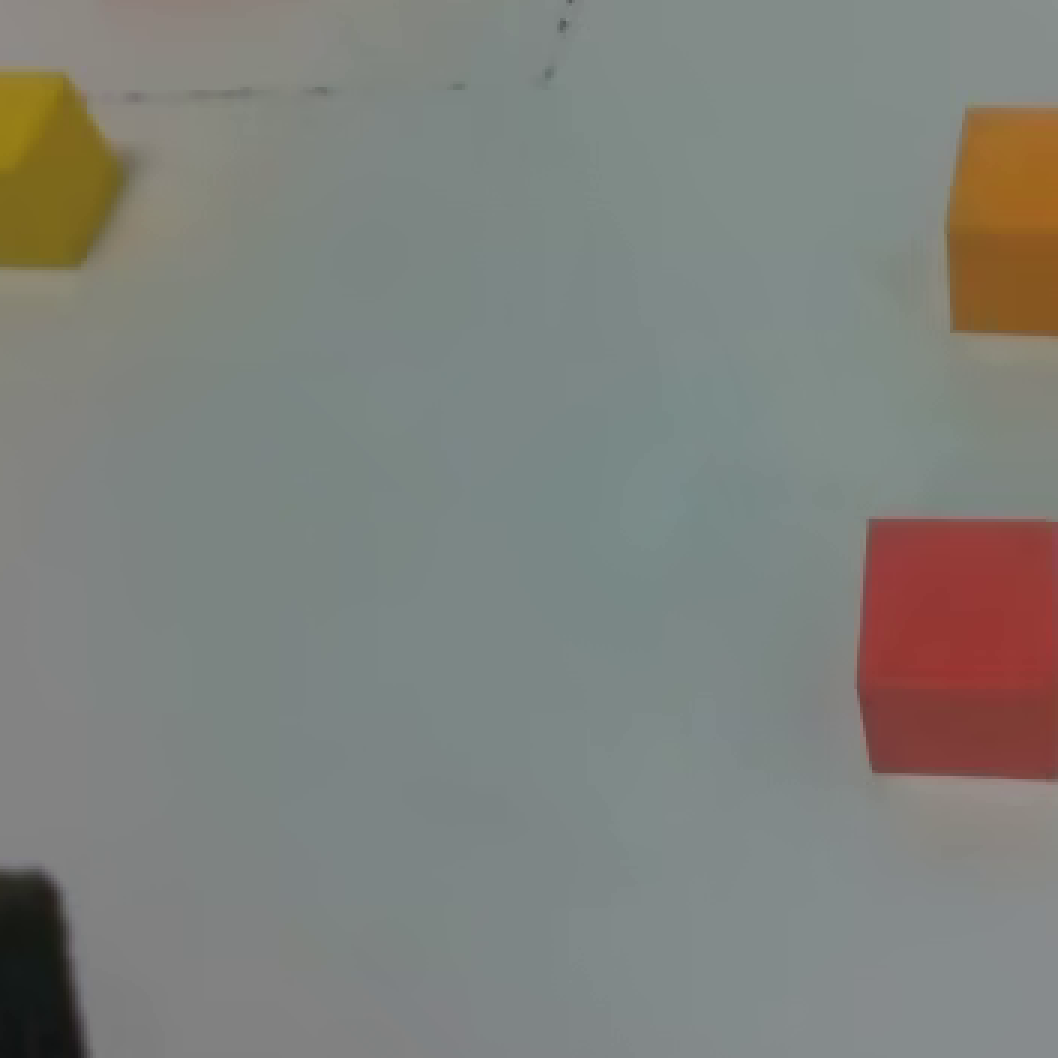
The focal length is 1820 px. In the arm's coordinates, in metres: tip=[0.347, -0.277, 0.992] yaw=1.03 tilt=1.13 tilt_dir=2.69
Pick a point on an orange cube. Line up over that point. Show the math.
Orange cube: pixel (1044, 217)
Where the gripper would land: below the image
Error right in the image: about 0.064 m
Error up in the image: about 0.270 m
Image right, in the arm's axes = (cos(yaw), sin(yaw)) = (cos(1.03), sin(1.03)) = (0.515, 0.857)
Image up, in the arm's axes = (-sin(yaw), cos(yaw)) = (-0.857, 0.515)
Move = error right * image right + error up * image up = 0.064 * (0.515, 0.857) + 0.270 * (-0.857, 0.515) = (-0.198, 0.194) m
Goal = tip + move = (0.347, -0.277) + (-0.198, 0.194) = (0.149, -0.083) m
Length of the move = sqrt((-0.198)^2 + 0.194^2) = 0.277 m
Lined up to begin with (within 0.02 m)? 0.277 >= 0.02, so no
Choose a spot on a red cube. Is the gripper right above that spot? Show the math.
Red cube: pixel (963, 642)
Where the gripper would land: below the image
Error right in the image: about 0.031 m
Error up in the image: about 0.158 m
Image right, in the arm's axes = (cos(yaw), sin(yaw)) = (cos(1.03), sin(1.03)) = (0.515, 0.857)
Image up, in the arm's axes = (-sin(yaw), cos(yaw)) = (-0.857, 0.515)
Move = error right * image right + error up * image up = 0.031 * (0.515, 0.857) + 0.158 * (-0.857, 0.515) = (-0.119, 0.108) m
Goal = tip + move = (0.347, -0.277) + (-0.119, 0.108) = (0.228, -0.169) m
Length of the move = sqrt((-0.119)^2 + 0.108^2) = 0.161 m
Lined up (within 0.02 m)? 0.161 >= 0.02, so no
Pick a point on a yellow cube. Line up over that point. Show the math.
Yellow cube: pixel (7, 163)
Where the gripper would land: below the image
Error right in the image: about -0.206 m
Error up in the image: about 0.341 m
Image right, in the arm's axes = (cos(yaw), sin(yaw)) = (cos(1.03), sin(1.03)) = (0.515, 0.857)
Image up, in the arm's axes = (-sin(yaw), cos(yaw)) = (-0.857, 0.515)
Move = error right * image right + error up * image up = -0.206 * (0.515, 0.857) + 0.341 * (-0.857, 0.515) = (-0.398, -0.001) m
Goal = tip + move = (0.347, -0.277) + (-0.398, -0.001) = (-0.051, -0.278) m
Length of the move = sqrt((-0.398)^2 + (-0.001)^2) = 0.398 m
Lined up to begin with (within 0.02 m)? 0.398 >= 0.02, so no
